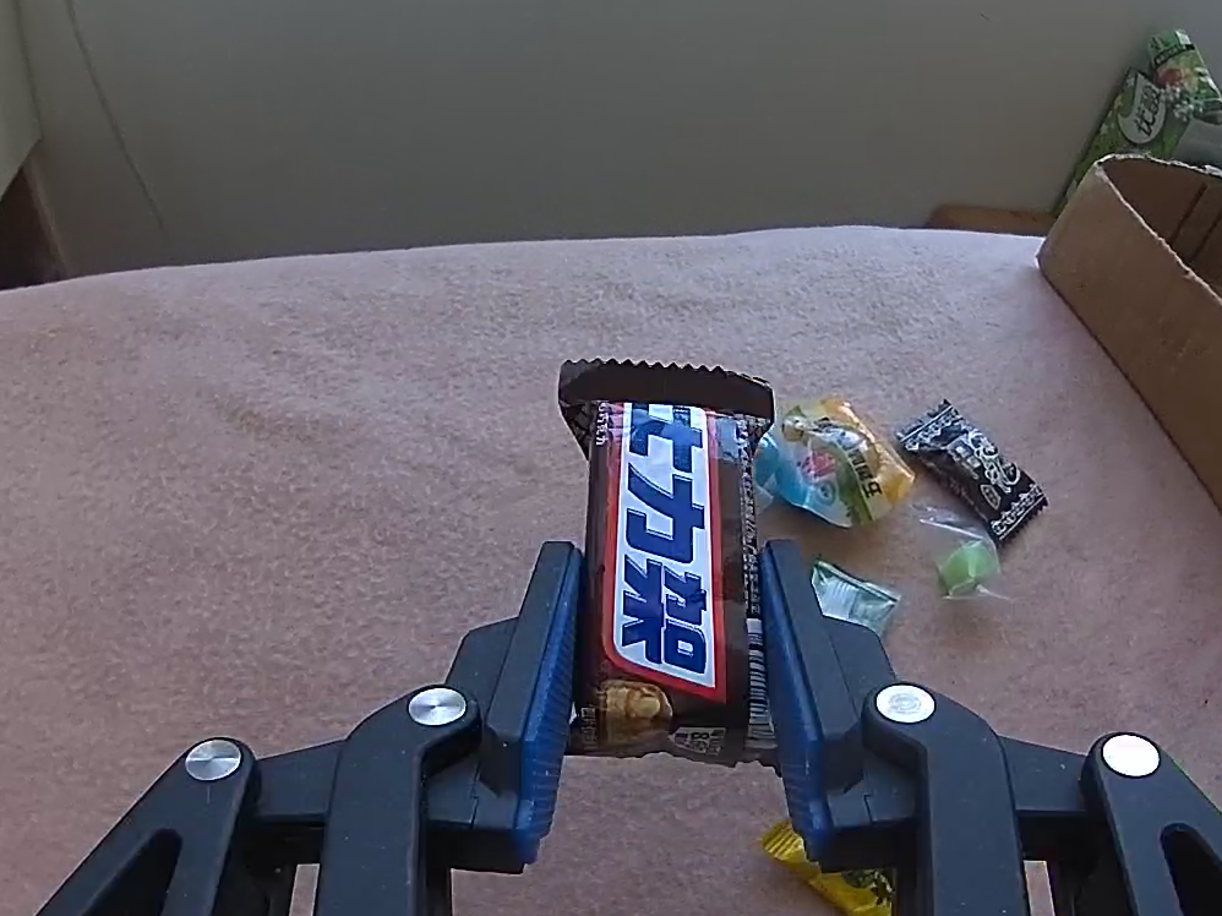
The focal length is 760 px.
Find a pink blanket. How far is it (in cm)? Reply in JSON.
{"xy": [143, 581], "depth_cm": 14.9}
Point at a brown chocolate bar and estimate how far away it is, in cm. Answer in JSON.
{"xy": [667, 630], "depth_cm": 10.4}
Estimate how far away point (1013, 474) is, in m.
0.226
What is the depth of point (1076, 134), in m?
0.846
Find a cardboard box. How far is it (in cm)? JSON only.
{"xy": [1198, 288], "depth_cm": 23.4}
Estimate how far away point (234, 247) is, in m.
0.615
